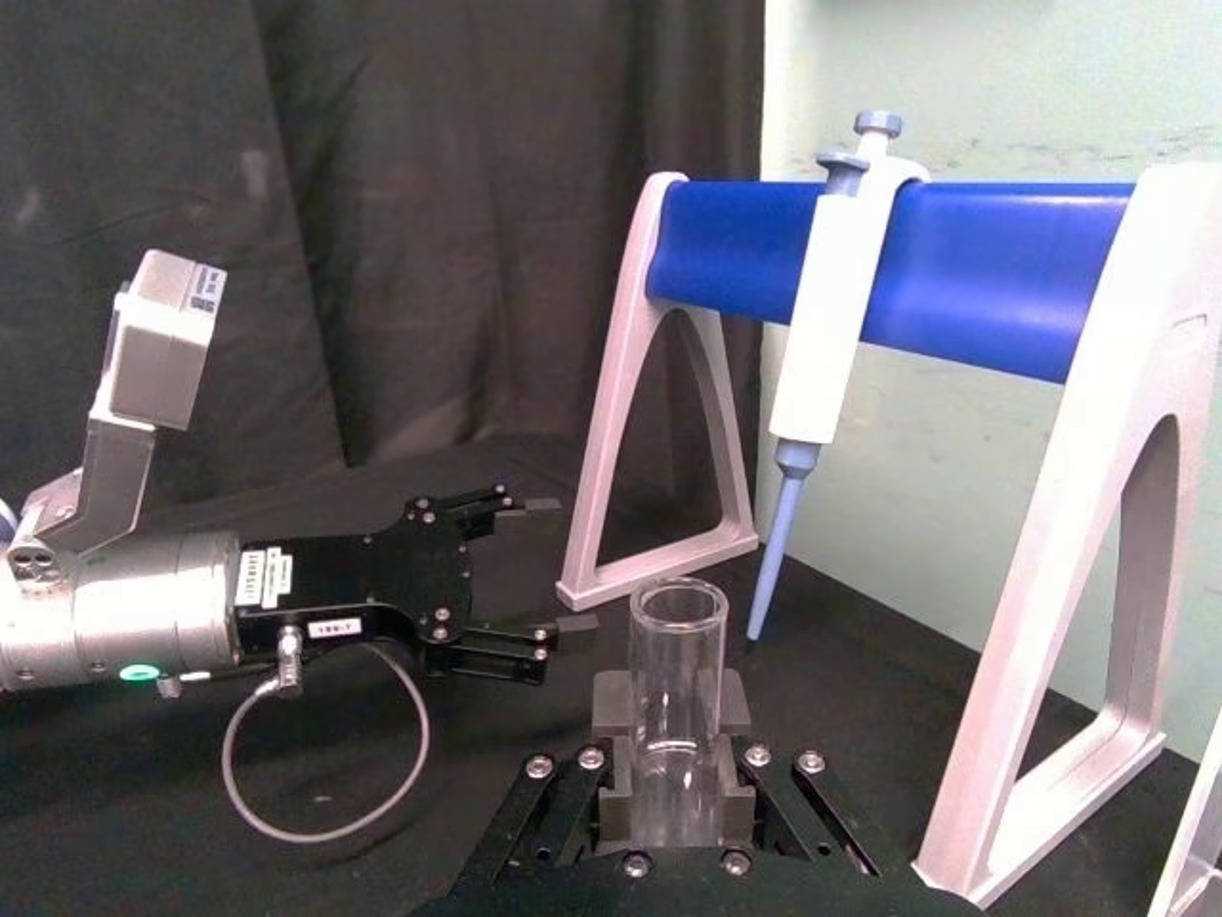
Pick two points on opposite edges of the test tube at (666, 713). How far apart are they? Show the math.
True span ≈ 1.8 cm
Edges: (628, 713), (720, 713)
Span in pixels = 720 - 628 = 92 px
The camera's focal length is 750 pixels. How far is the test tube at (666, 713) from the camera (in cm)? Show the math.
Distance from the camera = focal length × true span / span in pixels = 750 × 1.8 / 92 = 14.7 cm
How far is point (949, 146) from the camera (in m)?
0.693
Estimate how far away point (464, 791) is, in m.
0.367
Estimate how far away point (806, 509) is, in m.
0.954
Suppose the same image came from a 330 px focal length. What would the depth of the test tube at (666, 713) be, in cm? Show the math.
Distance from the camera = focal length × true span / span in pixels = 330 × 1.8 / 92 = 6.5 cm
